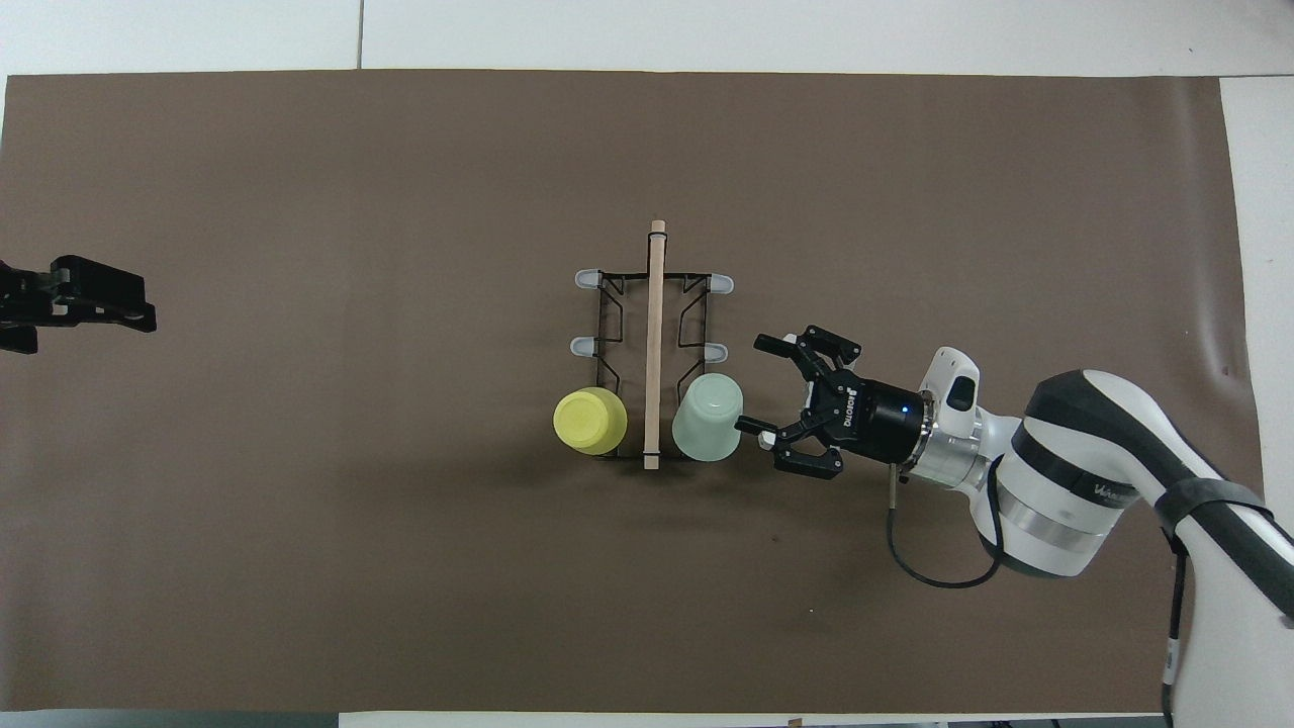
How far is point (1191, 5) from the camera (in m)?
0.919
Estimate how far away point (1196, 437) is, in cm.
84.5
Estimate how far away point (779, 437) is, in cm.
64.4
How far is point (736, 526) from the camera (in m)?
0.839
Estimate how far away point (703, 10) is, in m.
0.915
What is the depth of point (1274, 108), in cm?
89.4
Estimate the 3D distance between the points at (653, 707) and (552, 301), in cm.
50.0
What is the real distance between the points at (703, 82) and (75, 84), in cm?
82.7
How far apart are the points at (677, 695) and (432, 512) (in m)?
0.364
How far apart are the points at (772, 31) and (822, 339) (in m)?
0.465
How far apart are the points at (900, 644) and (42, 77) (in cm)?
131.0
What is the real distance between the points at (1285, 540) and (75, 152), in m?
1.279
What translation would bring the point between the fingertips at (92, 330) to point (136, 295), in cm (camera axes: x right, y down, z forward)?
7.1, -2.1, -5.0
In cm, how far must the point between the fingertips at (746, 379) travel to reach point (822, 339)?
8.9
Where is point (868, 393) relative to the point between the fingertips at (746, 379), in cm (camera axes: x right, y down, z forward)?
11.2, 1.3, -2.3
